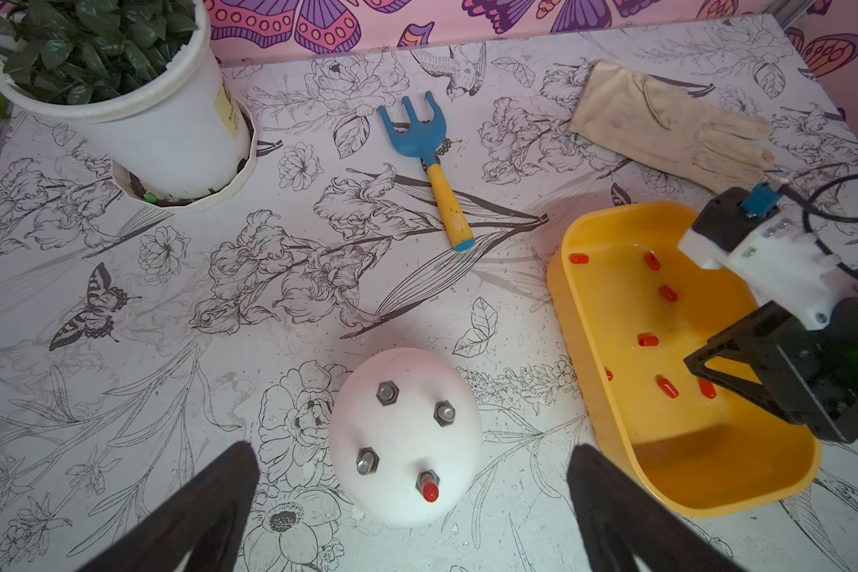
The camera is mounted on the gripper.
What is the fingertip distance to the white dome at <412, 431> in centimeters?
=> About 11.2 centimetres straight-line.
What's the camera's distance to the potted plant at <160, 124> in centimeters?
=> About 27.7 centimetres.
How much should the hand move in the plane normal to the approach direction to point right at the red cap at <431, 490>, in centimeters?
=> To center the red cap at <431, 490> on the tool axis, the gripper moves 0.9 centimetres to the right and 9.0 centimetres down.
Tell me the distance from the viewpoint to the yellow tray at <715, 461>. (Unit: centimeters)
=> Maybe 29.4 centimetres.
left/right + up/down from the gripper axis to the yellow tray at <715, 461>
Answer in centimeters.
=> To line the gripper up with the yellow tray at <715, 461> in its own frame, it should move 27.7 centimetres to the right and 18.3 centimetres down.
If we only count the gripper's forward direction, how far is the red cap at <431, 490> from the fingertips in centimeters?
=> Looks like 4.8 centimetres.
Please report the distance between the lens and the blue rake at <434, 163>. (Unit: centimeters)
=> Looks like 38.6 centimetres.
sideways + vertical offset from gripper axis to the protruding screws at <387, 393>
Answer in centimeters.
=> Shift 1.7 centimetres to the left and 6.9 centimetres down.
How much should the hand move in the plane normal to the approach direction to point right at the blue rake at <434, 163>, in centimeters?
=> The sideways and vertical offset from the gripper's axis to the blue rake at <434, 163> is 2.4 centimetres to the right and 3.2 centimetres up.
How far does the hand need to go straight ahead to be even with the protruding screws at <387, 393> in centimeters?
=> Approx. 9.5 centimetres.
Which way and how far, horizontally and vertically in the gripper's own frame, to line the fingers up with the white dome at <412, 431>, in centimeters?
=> The in-plane displacement from the gripper axis to the white dome at <412, 431> amounts to 0.1 centimetres to the left and 8.2 centimetres down.
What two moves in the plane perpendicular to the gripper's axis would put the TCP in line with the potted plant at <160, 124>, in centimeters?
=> Aligning the claw with the potted plant at <160, 124> in the end effector's frame takes 21.8 centimetres to the left and 7.6 centimetres up.
